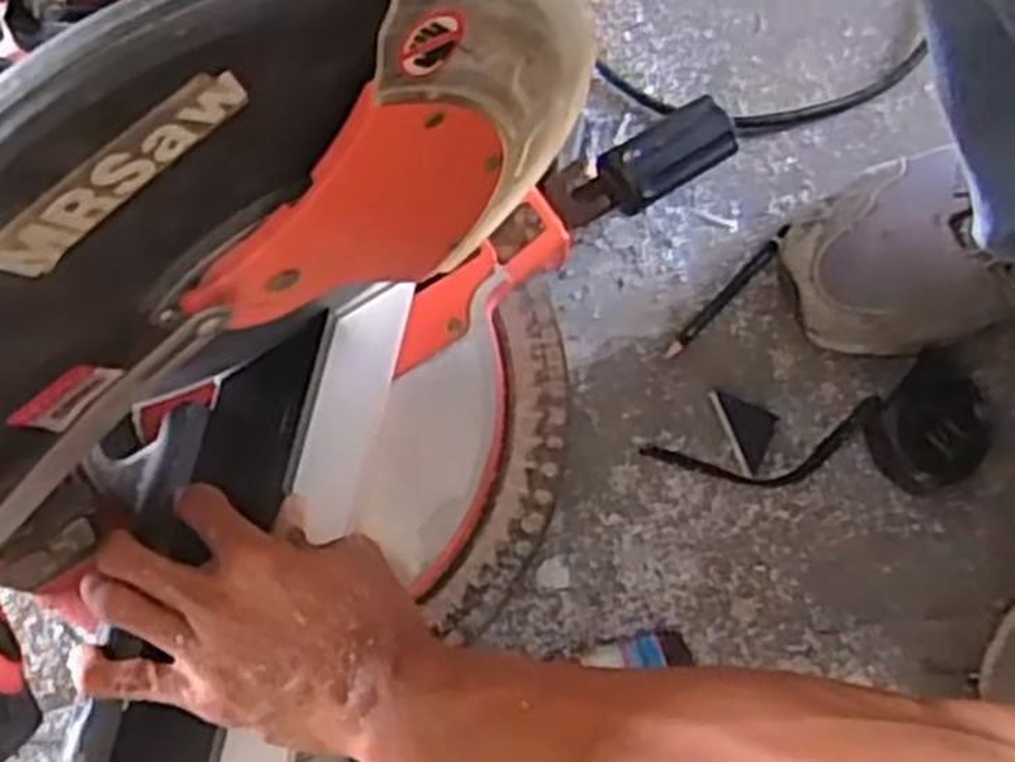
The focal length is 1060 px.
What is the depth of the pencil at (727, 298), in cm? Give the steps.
Edges: (790, 226), (665, 354)
True size across the line of sight ≈ 10.7 cm
Size in pixels = sqrt((790 - 665)^2 + (354 - 226)^2) = 179 px
Depth = focal length * true size / size in pixels = 1060 * 10.7 / 179 = 63.4 cm
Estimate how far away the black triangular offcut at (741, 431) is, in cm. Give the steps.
Edges: (716, 388), (756, 476)
True size across the line of sight ≈ 5.6 cm
Size in pixels = sqrt((756 - 716)^2 + (476 - 388)^2) = 97 px
Depth = focal length * true size / size in pixels = 1060 * 5.6 / 97 = 61.2 cm
